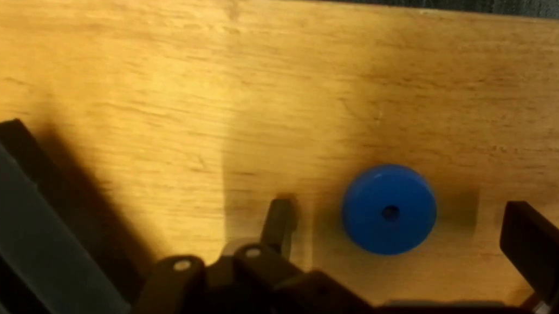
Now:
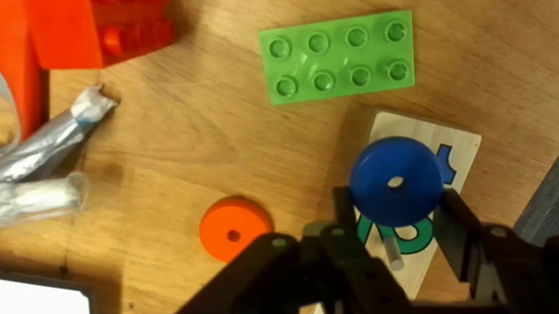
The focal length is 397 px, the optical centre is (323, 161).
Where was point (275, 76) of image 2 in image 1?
out of view
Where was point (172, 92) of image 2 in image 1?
out of view
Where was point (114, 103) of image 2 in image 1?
out of view
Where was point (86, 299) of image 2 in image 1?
out of view
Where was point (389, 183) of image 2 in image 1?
moved
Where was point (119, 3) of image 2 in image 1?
out of view
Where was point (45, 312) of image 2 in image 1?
out of view
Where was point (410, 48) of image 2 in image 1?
out of view
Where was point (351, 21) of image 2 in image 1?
out of view
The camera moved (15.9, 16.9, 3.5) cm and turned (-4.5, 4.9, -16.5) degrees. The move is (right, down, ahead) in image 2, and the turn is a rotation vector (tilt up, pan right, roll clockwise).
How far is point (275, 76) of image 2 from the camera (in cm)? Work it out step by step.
Same point in image 1: out of view, so can't triangulate
Depth ≈ 17.1 cm
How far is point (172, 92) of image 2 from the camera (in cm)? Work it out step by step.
Same point in image 1: out of view, so can't triangulate
Depth ≈ 19.3 cm
